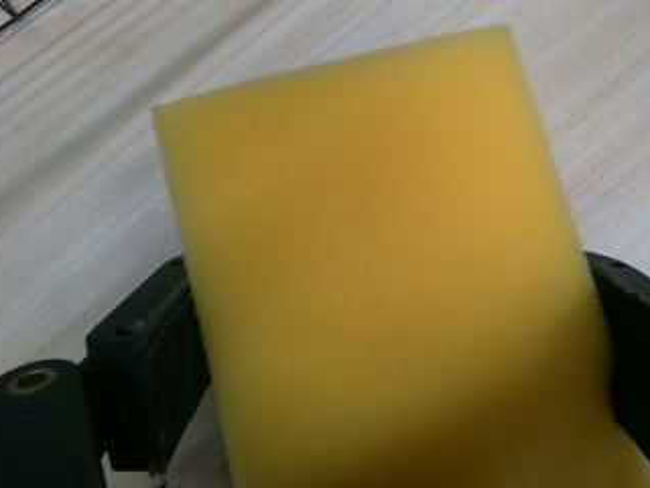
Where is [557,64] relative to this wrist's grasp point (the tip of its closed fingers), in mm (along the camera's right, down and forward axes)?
(46, -56, 1)

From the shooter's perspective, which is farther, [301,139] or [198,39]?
[198,39]

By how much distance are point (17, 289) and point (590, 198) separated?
144 millimetres

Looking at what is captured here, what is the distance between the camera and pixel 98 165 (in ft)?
0.371

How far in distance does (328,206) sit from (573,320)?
4.8cm

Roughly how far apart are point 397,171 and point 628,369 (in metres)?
0.052

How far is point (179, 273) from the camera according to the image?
8.4 centimetres

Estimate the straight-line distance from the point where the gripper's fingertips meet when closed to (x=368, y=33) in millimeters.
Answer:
64

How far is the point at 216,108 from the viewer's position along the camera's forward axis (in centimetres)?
7.9

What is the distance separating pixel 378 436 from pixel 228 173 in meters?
0.051

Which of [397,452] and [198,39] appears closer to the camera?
[397,452]

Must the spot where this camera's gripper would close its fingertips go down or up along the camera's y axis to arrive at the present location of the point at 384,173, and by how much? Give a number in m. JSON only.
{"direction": "up", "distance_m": 0.020}

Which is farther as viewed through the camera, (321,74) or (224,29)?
(224,29)

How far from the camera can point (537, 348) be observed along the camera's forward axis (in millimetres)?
74

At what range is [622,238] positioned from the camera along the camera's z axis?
0.108 meters

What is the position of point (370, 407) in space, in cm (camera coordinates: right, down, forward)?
(0.8, 2.7, 7.3)

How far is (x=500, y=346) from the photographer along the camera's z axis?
0.241 ft

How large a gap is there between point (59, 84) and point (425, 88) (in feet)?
0.311

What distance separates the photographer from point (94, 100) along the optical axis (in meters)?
0.115

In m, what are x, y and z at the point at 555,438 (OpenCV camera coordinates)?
(0.040, 0.034, 0.073)

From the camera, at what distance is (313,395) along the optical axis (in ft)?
0.241

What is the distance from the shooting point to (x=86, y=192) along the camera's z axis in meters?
0.112

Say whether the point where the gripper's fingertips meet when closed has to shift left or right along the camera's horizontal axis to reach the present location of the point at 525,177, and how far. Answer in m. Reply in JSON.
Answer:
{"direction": "right", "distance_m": 0.019}

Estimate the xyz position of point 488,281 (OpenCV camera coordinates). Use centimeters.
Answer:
(2.8, 0.6, 7.4)

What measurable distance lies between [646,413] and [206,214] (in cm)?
8.0
